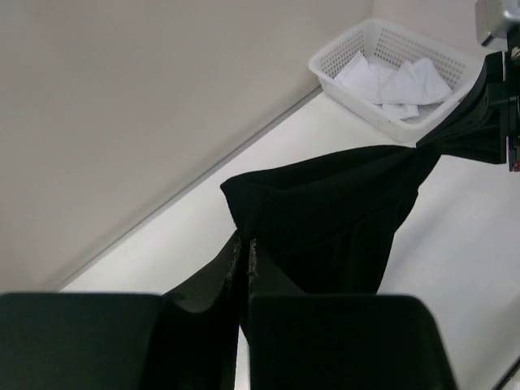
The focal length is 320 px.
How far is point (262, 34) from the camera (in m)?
0.683
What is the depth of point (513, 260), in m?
0.613
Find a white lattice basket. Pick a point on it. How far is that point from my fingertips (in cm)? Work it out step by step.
Where the fingertips would meet: at (246, 233), depth ≈ 14.9 cm
White lattice basket: at (385, 42), depth ≈ 89.2 cm
Ahead = object depth - fingertip depth = 89.2 - 14.9 = 74.3 cm
Right of the fingertips ≈ 36.0 cm
Down from the fingertips ≈ -45.5 cm
Total distance = √(ahead² + right² + down²) = √(74.3² + 36.0² + (-45.5)²) = 94.3 cm
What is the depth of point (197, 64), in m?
0.623
